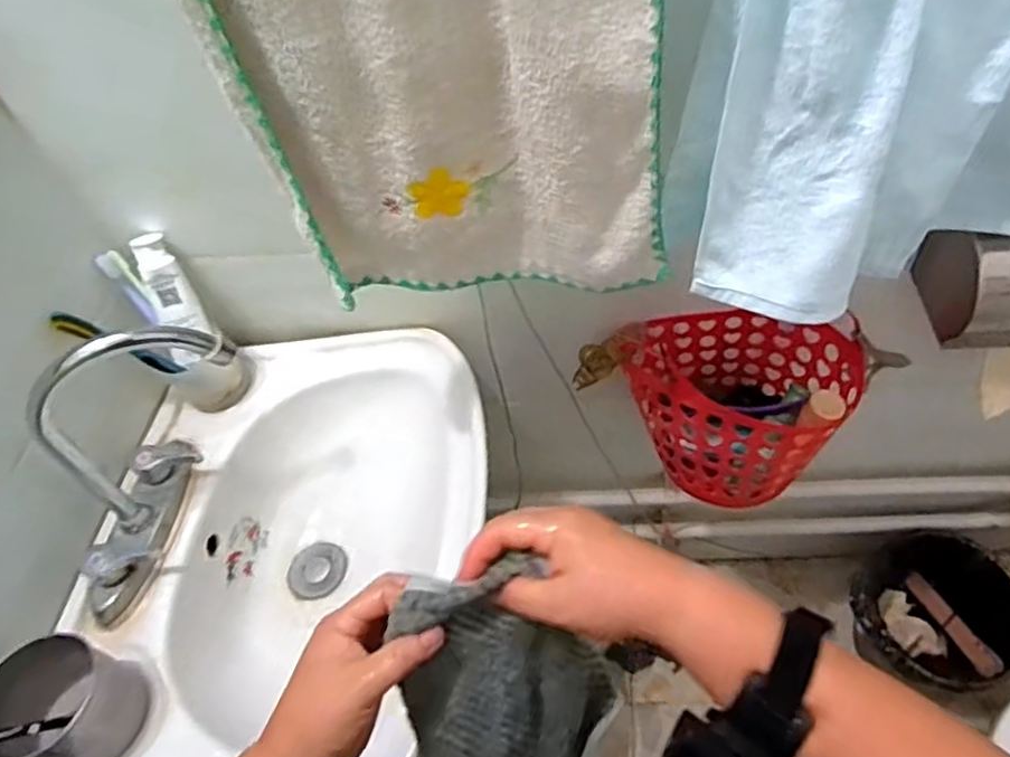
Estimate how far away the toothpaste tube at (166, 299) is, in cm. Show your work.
Edge pixels: (147, 233), (197, 359)
Physical span ≈ 14.2 cm
Apparent span = sqrt((197 - 147)^2 + (359 - 233)^2) = 136 px
Focal length ≈ 700 px
Distance from the camera = focal length * physical span / apparent span = 700 * 14.2 / 136 = 73.1 cm
